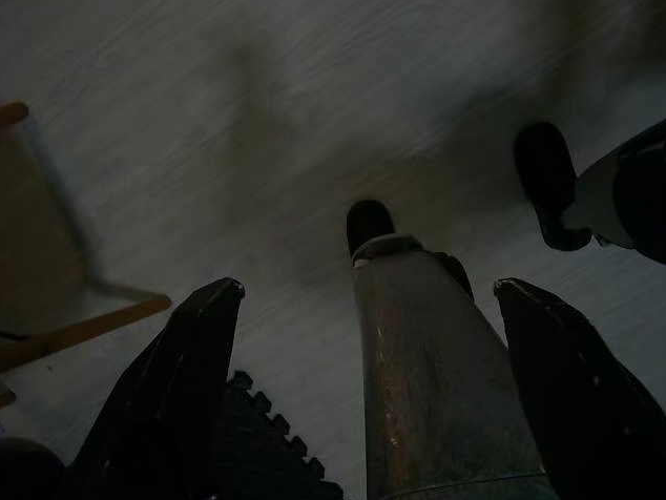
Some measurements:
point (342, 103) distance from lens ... 59.8 cm.
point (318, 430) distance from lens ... 73.1 cm.
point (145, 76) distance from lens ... 61.2 cm.
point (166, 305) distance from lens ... 69.7 cm.
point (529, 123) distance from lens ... 58.5 cm.
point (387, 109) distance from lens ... 59.4 cm.
